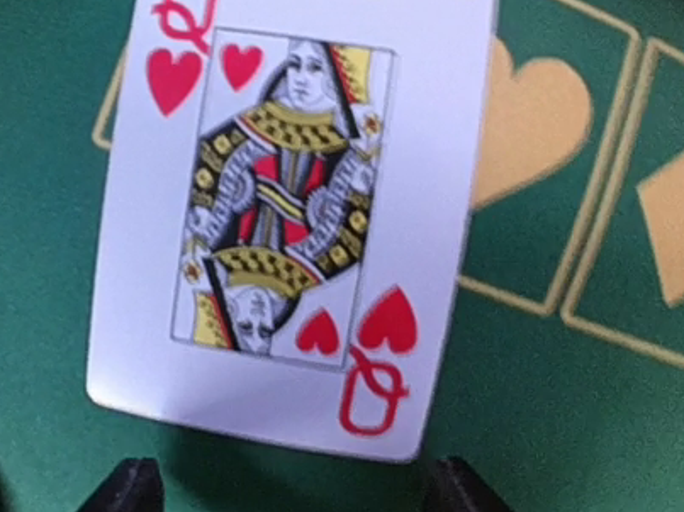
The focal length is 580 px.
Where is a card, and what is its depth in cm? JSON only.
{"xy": [296, 136], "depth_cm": 9.7}
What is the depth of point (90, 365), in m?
0.101
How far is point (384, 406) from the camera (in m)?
0.096
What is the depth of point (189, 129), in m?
0.099
